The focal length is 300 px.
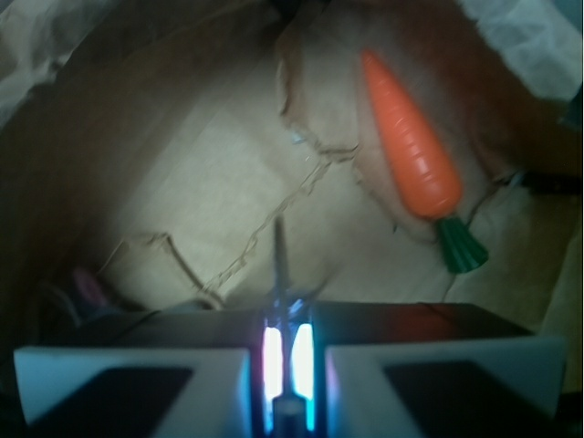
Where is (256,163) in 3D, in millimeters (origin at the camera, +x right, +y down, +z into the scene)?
(-12, -33, 170)

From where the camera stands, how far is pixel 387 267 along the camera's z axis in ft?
0.559

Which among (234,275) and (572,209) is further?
(234,275)

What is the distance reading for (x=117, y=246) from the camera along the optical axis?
0.169 m

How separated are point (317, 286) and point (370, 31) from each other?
0.140m

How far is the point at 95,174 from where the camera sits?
0.153 metres

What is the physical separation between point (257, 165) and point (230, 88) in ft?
0.149

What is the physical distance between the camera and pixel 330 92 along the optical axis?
165mm

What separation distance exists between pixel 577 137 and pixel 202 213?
0.173m

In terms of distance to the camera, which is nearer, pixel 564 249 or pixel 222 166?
pixel 564 249

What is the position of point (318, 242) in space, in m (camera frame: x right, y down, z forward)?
(0.023, 0.011, 0.171)

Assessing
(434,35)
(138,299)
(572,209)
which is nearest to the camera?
(572,209)

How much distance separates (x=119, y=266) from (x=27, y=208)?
57 mm

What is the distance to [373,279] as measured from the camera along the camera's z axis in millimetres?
171

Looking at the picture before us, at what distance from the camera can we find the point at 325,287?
6.75 inches

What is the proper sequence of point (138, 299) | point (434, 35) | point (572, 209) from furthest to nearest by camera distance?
point (138, 299) > point (434, 35) > point (572, 209)

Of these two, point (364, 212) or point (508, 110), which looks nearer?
point (508, 110)

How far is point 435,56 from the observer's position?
0.477ft

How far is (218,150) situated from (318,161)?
5.6 centimetres

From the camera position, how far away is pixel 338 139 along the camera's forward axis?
167mm

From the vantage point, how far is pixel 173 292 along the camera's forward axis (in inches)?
6.71

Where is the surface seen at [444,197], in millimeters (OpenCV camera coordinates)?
(81, -13, 144)

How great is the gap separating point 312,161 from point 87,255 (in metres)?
0.138
